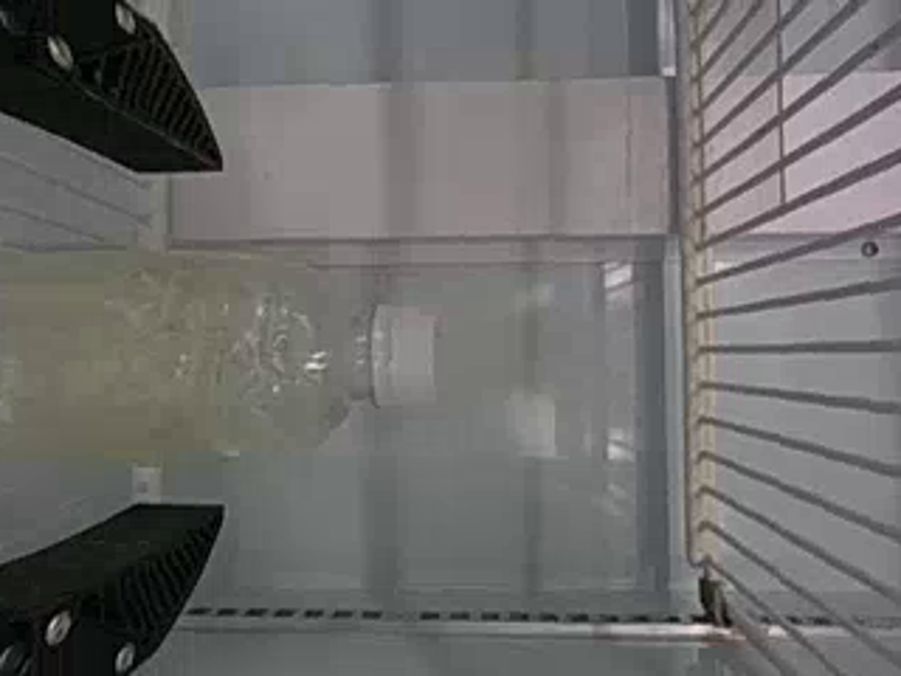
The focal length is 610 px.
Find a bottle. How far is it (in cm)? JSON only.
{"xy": [133, 356], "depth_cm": 15.7}
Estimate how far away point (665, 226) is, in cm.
31.5
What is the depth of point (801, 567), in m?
0.320
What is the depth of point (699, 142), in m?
0.297
